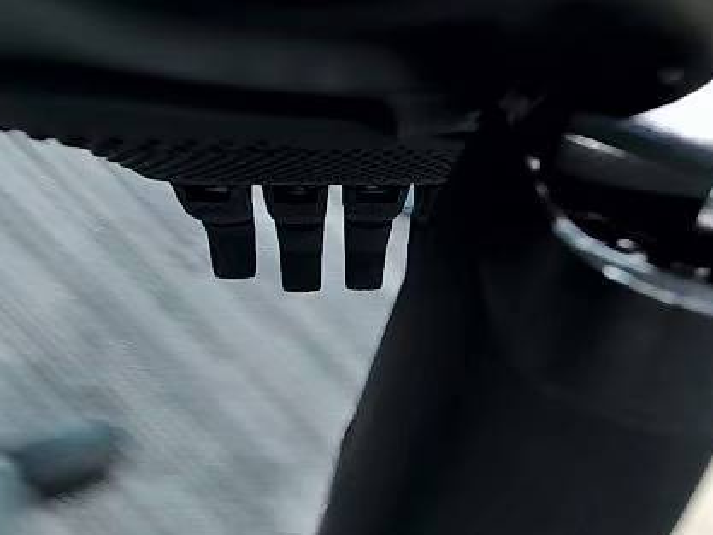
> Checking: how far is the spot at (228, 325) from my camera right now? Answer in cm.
59.7 cm
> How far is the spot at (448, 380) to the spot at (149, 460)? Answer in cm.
58.2 cm
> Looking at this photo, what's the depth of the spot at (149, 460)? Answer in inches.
22.3 in
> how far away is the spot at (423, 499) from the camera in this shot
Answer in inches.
3.0 in
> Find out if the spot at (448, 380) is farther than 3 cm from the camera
yes
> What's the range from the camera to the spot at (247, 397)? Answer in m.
0.592 m
